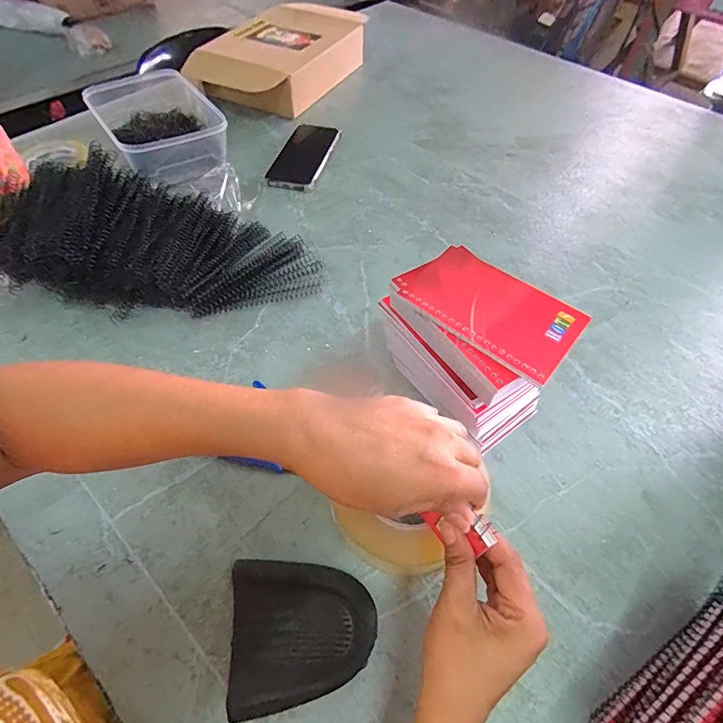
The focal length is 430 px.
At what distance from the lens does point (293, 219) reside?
0.626 m

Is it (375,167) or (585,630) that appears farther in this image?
(375,167)

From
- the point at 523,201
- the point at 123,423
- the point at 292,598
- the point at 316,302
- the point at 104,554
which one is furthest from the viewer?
the point at 523,201

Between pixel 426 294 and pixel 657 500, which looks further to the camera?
pixel 657 500

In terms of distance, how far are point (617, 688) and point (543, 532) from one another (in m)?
0.113

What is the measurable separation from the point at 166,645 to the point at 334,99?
918 millimetres

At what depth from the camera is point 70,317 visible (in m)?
0.530

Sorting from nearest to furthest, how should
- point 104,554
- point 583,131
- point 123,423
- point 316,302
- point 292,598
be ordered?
point 123,423 → point 292,598 → point 104,554 → point 316,302 → point 583,131

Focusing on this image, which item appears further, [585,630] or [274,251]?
[274,251]

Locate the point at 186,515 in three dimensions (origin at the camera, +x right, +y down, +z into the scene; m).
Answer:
(-0.158, 0.139, 0.389)

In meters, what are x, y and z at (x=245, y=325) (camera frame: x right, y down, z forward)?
(-0.138, -0.043, 0.516)

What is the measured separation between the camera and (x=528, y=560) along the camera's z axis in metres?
0.373

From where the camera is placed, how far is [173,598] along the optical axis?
0.353 meters

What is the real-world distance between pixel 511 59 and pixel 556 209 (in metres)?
0.482

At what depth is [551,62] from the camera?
0.916 m

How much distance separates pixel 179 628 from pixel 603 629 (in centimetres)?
33.5

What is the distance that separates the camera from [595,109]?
2.841ft

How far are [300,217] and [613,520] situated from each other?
533mm

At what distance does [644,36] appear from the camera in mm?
1573

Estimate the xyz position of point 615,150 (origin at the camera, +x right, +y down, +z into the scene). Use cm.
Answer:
(46.3, -38.5, 78.7)

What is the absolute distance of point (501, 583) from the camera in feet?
0.843

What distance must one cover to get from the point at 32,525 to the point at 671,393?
648 millimetres

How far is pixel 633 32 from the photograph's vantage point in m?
1.587
